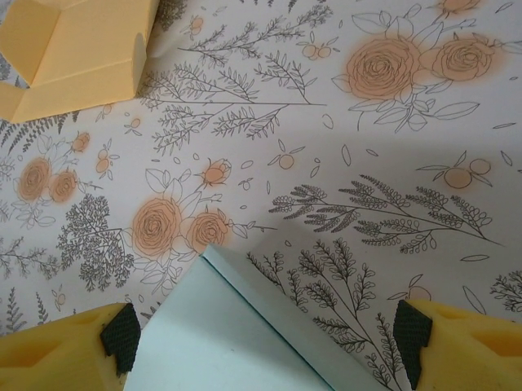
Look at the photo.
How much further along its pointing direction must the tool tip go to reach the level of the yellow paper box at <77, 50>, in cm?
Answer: roughly 26 centimetres
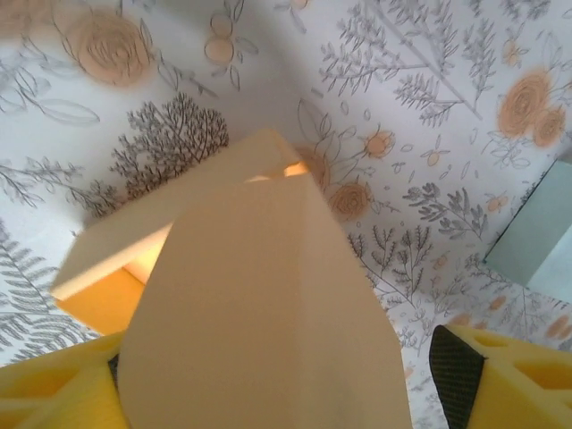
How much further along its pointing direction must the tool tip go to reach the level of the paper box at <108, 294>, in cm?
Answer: roughly 6 centimetres
